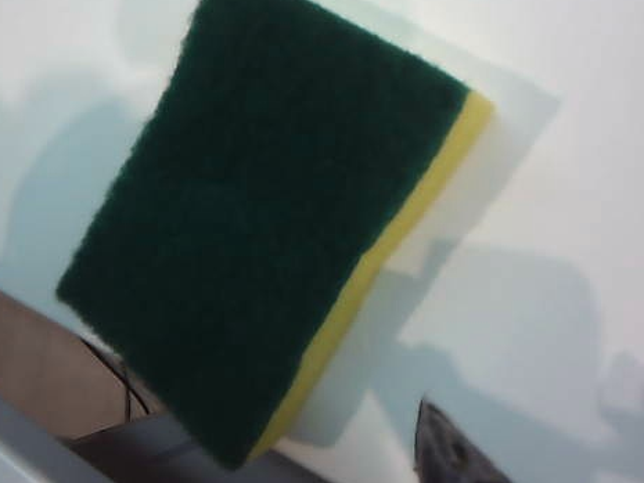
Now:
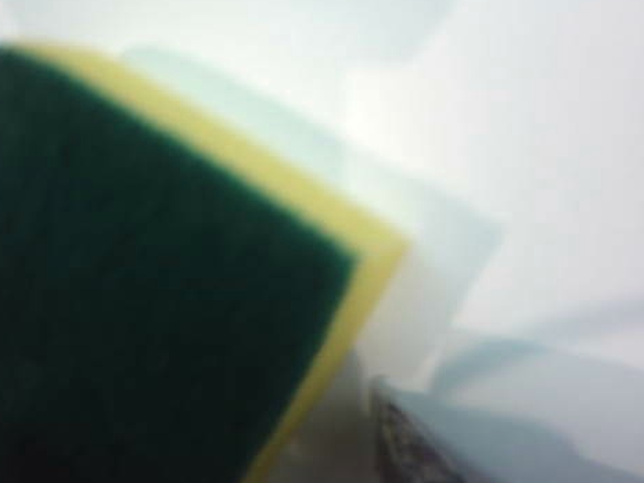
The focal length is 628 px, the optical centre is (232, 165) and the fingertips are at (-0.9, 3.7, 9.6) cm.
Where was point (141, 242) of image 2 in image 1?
[314, 89]
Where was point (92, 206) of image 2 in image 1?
[279, 68]
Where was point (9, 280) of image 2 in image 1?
[210, 121]
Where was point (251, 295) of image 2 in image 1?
[391, 117]
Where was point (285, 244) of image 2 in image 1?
[420, 79]
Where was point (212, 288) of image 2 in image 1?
[363, 115]
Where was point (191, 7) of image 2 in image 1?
out of view
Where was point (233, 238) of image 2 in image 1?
[382, 80]
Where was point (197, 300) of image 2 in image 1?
[351, 124]
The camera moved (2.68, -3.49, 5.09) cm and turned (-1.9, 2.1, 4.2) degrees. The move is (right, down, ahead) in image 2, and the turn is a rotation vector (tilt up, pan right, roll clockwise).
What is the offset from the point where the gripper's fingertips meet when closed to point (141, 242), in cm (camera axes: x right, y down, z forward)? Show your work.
Match in image 1: (314, 89)
Lens distortion: small
Without the rotation = (314, 89) rotated by (1.9, -2.1, -4.2) degrees = (284, 63)
Disparity in y = 63 - 242 = -179 px
Pixels from centre = 63 - 165 = -102 px
Depth = (focal length * move down - pixels from centre * move ahead) / disparity = (628 * (-3.49) - (-102) * 5.09) / (-179) = (-2191.72 - (-519.18)) / (-179) = -1672.54 / (-179) = 9.3 cm
Right of the camera = (x - centre x) * depth / focal length = (141 - 232) * 9.3 / 628 = -1.3 cm
Down from the camera = (y - centre y) * depth / focal length = (242 - 165) * 9.3 / 628 = 1.1 cm
From the fingertips = (right, down, depth) - fingertips = (-1.3, 1.1, 9.3) - (-0.9, 3.7, 9.6) = (-0.4, -2.6, -0.3) cm
Between the fingers? no
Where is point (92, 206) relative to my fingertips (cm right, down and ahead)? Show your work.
Match in image 1: (279, 68)
Lens distortion: small
Without the rotation = (279, 68) rotated by (1.9, -2.1, -4.2) degrees = (248, 44)
Disparity in y = 44 - 206 = -162 px
Pixels from centre = 44 - 165 = -121 px
Depth = (focal length * move down - pixels from centre * move ahead) / disparity = (628 * (-3.49) - (-121) * 5.09) / (-162) = (-2191.72 - (-615.89)) / (-162) = -1575.83 / (-162) = 9.7 cm
Right of the camera = (x - centre x) * depth / focal length = (92 - 232) * 9.7 / 628 = -2.2 cm
Down from the camera = (y - centre y) * depth / focal length = (206 - 165) * 9.7 / 628 = 0.6 cm
From the fingertips = (right, down, depth) - fingertips = (-2.2, 0.6, 9.7) - (-0.9, 3.7, 9.6) = (-1.3, -3.1, 0.1) cm
Between the fingers? no
